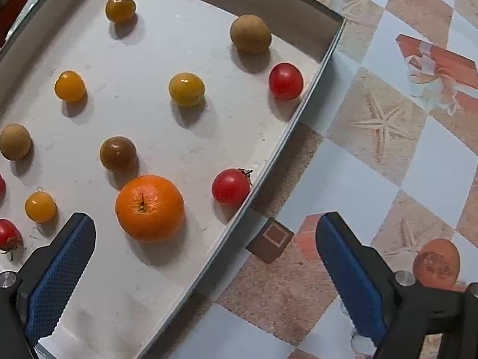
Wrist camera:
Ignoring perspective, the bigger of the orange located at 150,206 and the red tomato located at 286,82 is the orange.
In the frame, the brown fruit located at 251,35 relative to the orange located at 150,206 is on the right.
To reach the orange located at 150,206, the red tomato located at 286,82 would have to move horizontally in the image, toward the left.
